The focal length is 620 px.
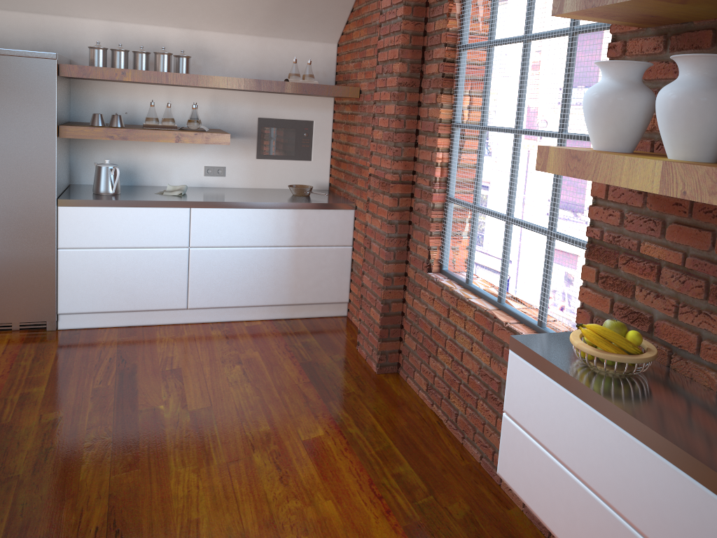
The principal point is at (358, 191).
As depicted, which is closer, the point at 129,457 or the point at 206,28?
the point at 129,457

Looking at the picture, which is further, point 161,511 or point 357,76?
point 357,76

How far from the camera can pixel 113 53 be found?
13.5 feet

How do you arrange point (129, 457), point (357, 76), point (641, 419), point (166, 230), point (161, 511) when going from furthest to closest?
1. point (357, 76)
2. point (166, 230)
3. point (129, 457)
4. point (161, 511)
5. point (641, 419)

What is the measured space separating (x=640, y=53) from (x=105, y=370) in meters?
3.13

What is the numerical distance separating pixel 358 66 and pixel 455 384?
2444mm

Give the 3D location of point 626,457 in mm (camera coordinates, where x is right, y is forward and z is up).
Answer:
(648, 1490, -642)

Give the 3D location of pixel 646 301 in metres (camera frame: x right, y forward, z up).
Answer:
(0.88, 1.88, -0.34)

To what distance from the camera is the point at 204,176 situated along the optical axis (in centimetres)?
485

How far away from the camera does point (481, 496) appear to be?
8.36 feet

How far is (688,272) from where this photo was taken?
5.74 feet

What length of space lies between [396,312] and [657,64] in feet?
7.28

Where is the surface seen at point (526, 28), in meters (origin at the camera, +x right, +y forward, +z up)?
(0.72, 2.66, 0.70)

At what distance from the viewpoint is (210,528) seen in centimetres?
225

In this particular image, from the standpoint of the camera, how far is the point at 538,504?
71.5 inches

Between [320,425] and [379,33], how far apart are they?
2250 mm

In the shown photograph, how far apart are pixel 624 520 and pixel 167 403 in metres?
2.34

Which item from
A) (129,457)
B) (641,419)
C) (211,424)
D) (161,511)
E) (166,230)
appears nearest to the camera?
(641,419)

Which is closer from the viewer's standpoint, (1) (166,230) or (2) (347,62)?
(1) (166,230)

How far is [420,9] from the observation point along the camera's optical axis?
3.42 m

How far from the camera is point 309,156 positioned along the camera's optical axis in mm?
5105

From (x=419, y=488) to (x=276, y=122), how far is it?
10.3ft

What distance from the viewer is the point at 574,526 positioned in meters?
1.66
